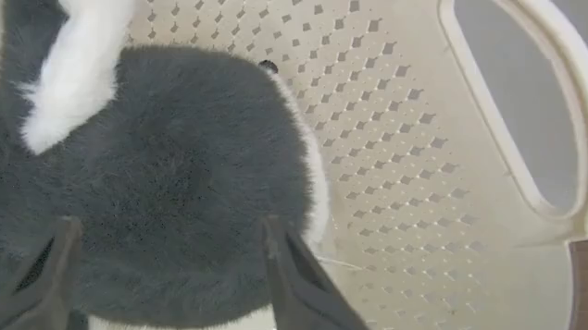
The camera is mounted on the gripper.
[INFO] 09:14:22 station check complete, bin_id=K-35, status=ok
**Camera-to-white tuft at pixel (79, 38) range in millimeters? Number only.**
158

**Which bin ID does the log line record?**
The log line records the bin ID as K-35.

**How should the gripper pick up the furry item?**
Pinch it gently, without pulling the fur

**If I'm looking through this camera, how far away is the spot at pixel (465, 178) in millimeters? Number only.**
223

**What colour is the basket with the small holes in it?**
Cream or off-white

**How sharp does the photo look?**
The image is rather soft and slightly blurry.

